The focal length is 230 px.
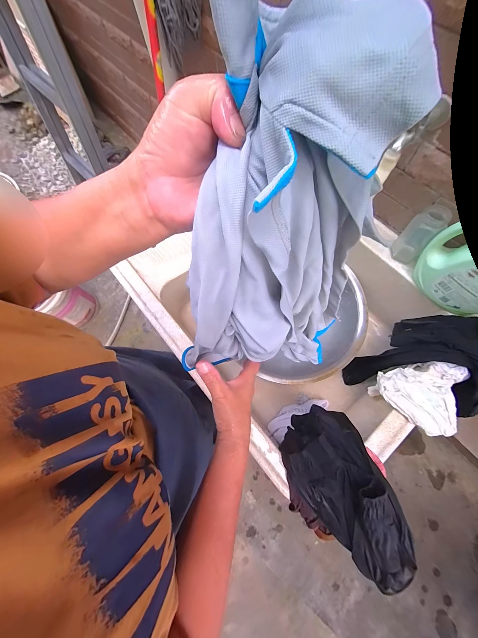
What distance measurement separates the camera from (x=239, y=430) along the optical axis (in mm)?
303

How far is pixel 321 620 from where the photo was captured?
883 mm

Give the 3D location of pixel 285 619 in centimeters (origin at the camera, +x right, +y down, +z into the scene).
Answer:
(18.3, 118.2, 91.9)

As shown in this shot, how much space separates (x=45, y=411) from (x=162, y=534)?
132 millimetres

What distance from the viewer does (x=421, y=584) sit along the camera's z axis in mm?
850

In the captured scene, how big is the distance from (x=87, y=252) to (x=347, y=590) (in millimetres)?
1350

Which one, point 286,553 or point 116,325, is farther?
point 116,325

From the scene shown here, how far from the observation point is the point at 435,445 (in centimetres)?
100.4

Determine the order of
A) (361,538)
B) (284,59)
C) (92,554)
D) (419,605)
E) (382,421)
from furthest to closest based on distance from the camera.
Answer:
(419,605) → (382,421) → (361,538) → (92,554) → (284,59)

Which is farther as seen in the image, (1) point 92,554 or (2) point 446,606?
(2) point 446,606

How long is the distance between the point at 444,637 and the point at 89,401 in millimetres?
1456

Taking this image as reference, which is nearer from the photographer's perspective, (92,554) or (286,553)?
(92,554)

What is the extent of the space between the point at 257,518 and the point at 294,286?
1126 millimetres

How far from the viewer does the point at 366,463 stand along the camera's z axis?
0.357m

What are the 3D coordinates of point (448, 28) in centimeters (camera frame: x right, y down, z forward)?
(29.1, -40.4, 32.4)

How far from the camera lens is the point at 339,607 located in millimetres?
851

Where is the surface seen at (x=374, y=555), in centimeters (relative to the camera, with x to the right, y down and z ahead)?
(18.8, 32.6, 32.3)

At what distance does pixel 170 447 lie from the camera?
0.286 metres

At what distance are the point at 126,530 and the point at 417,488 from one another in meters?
1.250

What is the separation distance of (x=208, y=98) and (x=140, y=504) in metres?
0.280

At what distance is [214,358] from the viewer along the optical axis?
363 millimetres

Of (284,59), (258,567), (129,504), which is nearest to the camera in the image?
(284,59)

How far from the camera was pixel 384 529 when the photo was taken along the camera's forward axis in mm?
316
